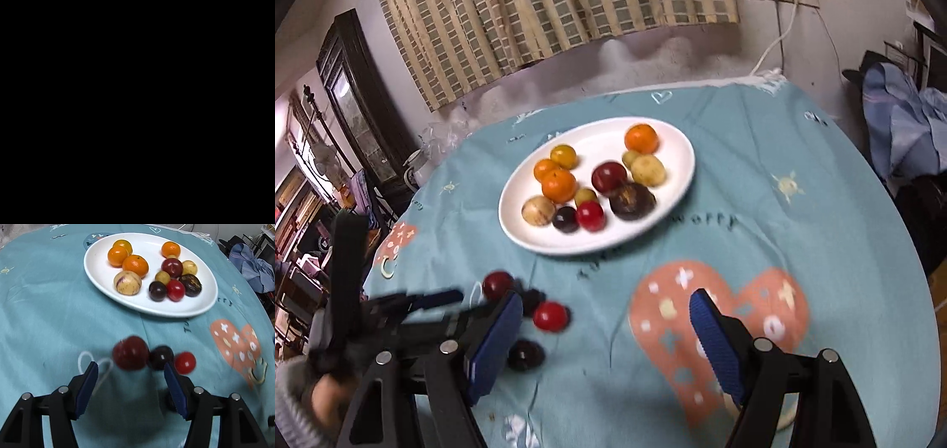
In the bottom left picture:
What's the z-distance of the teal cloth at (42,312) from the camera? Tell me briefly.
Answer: The depth at the teal cloth at (42,312) is 16.1 centimeters.
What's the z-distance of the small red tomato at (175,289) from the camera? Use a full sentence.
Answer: The depth at the small red tomato at (175,289) is 19.0 centimeters.
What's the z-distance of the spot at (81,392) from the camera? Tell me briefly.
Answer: The depth at the spot at (81,392) is 7.5 centimeters.
